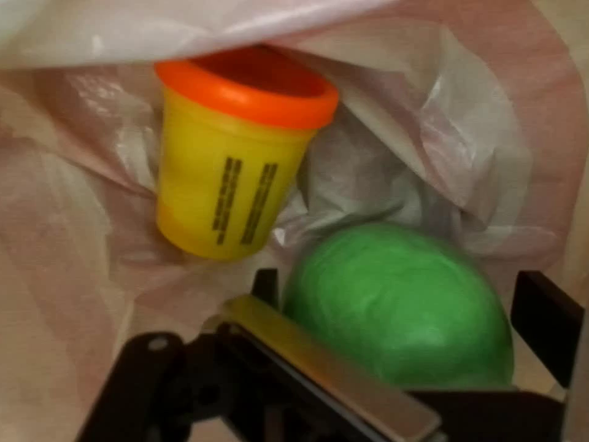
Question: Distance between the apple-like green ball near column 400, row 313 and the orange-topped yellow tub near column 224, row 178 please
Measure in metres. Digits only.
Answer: 0.061

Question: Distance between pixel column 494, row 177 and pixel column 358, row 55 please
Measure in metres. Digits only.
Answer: 0.070

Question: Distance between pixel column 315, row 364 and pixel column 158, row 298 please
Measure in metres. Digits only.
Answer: 0.102

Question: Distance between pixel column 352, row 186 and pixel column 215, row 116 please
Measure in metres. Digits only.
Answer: 0.066

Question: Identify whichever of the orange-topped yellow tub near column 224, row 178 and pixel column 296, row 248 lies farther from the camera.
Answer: pixel column 296, row 248

